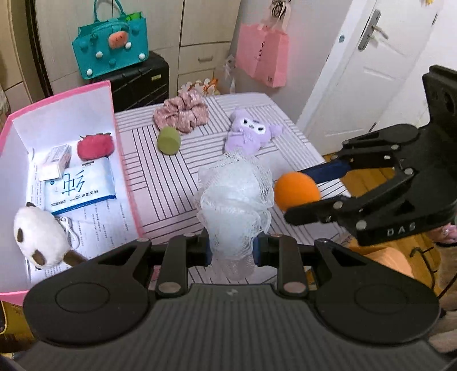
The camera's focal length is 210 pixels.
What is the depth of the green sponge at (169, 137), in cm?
35.0
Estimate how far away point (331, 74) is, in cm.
75.6
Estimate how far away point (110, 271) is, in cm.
6.2
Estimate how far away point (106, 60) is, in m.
0.634
